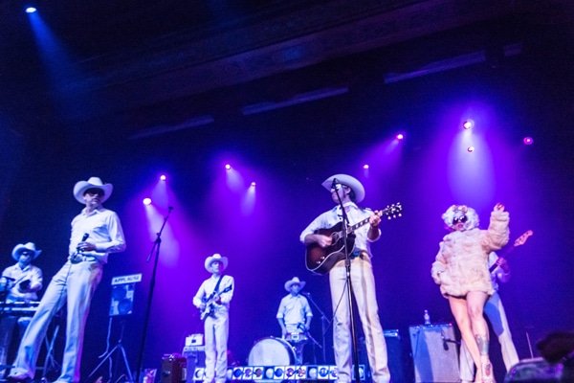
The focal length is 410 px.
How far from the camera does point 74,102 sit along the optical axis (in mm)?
8914

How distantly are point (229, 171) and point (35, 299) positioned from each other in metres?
5.08

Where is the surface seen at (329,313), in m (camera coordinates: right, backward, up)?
(1.00, -9.53, -2.87)

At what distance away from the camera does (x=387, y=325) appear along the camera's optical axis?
8703 mm

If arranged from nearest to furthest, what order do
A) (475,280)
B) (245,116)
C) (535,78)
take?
(475,280)
(535,78)
(245,116)

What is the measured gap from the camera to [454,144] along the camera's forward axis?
29.9 feet

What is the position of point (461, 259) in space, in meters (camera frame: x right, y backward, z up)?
(2.21, -5.14, -0.87)

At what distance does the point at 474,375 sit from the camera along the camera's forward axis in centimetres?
573

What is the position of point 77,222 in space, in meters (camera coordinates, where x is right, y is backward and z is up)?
(-2.89, -5.61, -0.43)

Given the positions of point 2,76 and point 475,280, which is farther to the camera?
point 2,76

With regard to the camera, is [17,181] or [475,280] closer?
[475,280]

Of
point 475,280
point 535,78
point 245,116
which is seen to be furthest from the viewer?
point 245,116

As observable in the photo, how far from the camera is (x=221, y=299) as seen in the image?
24.9 feet

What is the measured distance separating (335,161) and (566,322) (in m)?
5.52

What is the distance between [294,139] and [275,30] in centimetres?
258

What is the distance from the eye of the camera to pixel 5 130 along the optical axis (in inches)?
343

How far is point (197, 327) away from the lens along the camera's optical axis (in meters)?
10.3

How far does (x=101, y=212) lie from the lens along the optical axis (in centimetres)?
569

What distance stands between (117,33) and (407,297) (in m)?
8.04

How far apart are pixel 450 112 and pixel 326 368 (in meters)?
5.60

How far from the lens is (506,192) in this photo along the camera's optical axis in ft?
27.9

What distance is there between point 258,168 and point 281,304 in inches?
133

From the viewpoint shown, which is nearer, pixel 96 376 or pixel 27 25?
pixel 27 25
